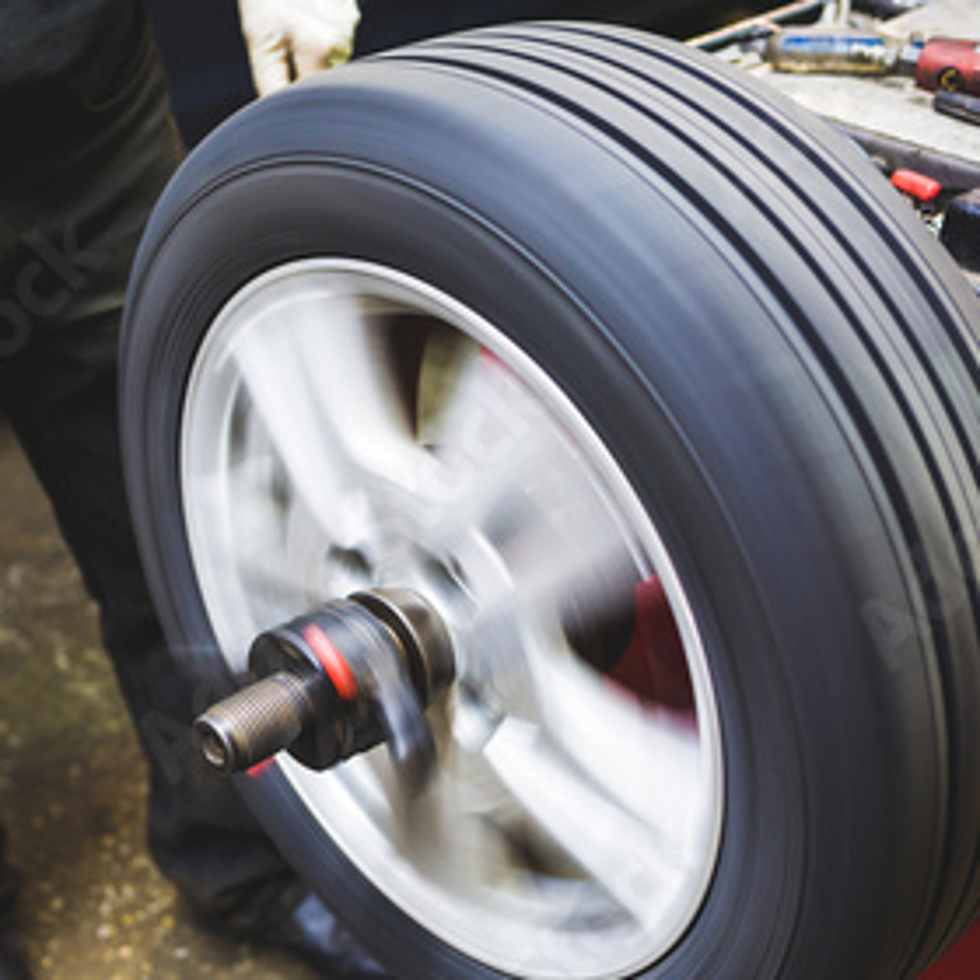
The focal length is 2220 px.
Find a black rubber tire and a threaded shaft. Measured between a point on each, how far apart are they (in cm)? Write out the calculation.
Black rubber tire: pixel (743, 477), depth ≈ 112.3 cm
Threaded shaft: pixel (253, 722), depth ≈ 131.8 cm
Gap across the image ≈ 29.3 cm
Depth gap = 131.8 - 112.3 = 19.5 cm
Straight-line distance = sqrt(gap across the image^2 + depth gap^2) = sqrt(29.3^2 + 19.5^2) = 35.2 cm
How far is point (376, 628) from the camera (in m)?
1.348
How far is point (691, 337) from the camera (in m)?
1.132
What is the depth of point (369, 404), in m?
1.400
